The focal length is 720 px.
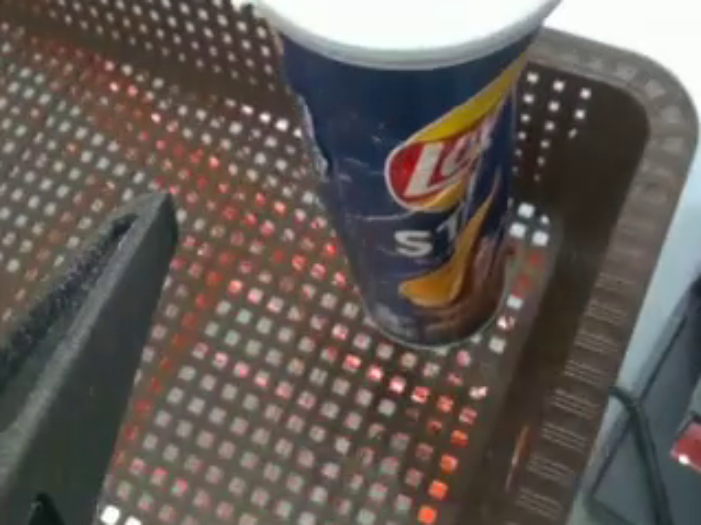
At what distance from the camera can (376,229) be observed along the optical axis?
0.201 meters

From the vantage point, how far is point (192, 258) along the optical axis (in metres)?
0.355

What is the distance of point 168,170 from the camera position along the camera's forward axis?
37.4 cm

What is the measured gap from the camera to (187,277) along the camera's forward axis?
1.155 feet

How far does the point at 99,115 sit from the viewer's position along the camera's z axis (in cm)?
38.6

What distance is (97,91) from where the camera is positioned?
392mm

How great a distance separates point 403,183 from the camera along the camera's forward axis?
0.173 m

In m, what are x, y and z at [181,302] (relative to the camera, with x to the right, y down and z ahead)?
(-0.080, 0.019, 0.349)

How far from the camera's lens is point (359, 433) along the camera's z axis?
31.5cm

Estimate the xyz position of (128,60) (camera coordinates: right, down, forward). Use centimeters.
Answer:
(-11.8, -10.9, 39.2)

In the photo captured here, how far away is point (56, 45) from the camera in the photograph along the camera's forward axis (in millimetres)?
406
